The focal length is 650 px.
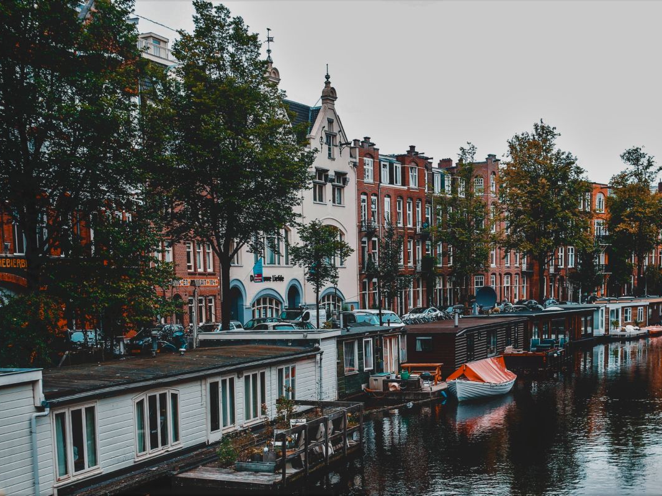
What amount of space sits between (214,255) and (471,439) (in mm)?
30872

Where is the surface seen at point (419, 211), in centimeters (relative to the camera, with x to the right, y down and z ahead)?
(989, -408, 7349)

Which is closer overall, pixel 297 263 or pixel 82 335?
pixel 82 335

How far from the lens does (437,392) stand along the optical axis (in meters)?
35.5

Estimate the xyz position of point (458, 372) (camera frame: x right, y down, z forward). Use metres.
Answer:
(7.03, 6.91, 36.20)

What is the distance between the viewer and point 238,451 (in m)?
20.3

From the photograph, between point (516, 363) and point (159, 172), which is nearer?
point (159, 172)

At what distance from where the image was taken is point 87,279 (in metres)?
27.5

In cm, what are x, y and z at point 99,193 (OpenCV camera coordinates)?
(-1015, -241, 2855)

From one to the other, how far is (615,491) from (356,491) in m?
8.45

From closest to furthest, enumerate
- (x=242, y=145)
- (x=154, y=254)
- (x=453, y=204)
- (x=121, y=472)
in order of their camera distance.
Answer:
(x=121, y=472) → (x=242, y=145) → (x=154, y=254) → (x=453, y=204)

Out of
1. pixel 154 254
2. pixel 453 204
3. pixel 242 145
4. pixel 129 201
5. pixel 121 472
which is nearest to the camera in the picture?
pixel 121 472

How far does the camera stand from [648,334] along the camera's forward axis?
7132 cm

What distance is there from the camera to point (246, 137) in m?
37.0

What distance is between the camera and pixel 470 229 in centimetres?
6559

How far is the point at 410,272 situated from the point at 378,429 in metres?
41.9

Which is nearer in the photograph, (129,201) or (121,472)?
(121,472)

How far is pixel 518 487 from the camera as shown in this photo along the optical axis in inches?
862

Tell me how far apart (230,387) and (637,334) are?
57.6 metres

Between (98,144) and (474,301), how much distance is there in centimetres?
4944

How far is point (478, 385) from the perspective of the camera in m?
35.7

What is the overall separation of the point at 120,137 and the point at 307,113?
36788 mm

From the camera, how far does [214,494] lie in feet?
61.0
